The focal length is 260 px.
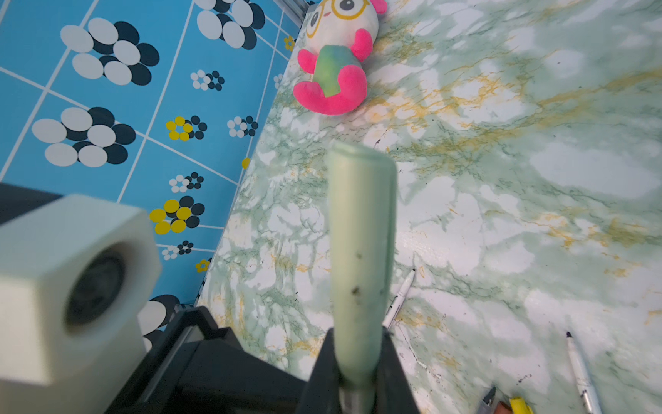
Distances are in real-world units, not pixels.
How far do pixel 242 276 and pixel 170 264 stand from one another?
222mm

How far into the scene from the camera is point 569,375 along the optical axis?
190 millimetres

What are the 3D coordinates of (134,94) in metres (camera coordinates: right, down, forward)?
(-0.351, -0.192, 0.488)

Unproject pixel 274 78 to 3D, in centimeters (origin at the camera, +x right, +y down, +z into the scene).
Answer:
(-13.7, -30.5, 64.7)

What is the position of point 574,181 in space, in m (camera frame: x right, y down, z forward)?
(0.216, -0.021, 0.208)

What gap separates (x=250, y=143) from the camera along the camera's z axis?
2.153 feet

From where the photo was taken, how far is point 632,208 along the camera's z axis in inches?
7.15

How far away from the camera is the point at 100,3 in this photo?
0.427 m

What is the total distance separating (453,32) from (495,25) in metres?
0.050

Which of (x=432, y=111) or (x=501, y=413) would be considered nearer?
(x=501, y=413)

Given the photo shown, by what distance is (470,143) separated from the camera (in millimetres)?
275

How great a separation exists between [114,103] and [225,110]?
0.187 metres

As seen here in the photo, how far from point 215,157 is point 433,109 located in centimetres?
49.3

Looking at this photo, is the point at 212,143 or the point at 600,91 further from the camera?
the point at 212,143

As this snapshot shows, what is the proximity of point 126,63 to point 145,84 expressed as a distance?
0.038 m

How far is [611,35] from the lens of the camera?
208 millimetres

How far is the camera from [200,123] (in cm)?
57.2

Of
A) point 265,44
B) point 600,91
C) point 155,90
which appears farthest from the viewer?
point 265,44

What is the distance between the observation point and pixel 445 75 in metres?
0.312

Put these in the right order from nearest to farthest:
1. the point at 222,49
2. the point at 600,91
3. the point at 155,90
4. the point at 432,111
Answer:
the point at 600,91
the point at 432,111
the point at 155,90
the point at 222,49

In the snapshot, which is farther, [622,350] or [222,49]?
[222,49]

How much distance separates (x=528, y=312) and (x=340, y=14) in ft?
1.346

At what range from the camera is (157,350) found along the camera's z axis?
0.414 feet
